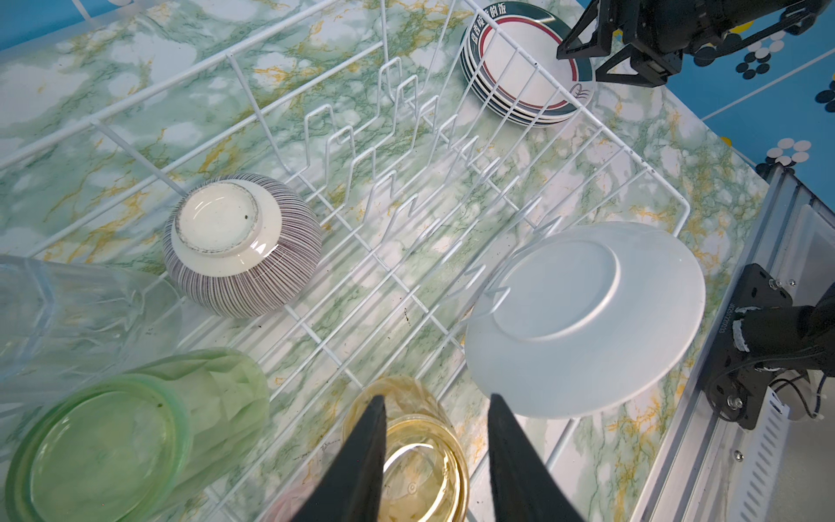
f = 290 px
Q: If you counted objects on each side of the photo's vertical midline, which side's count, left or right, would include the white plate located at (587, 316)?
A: right
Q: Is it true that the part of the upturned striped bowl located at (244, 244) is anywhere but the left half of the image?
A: no
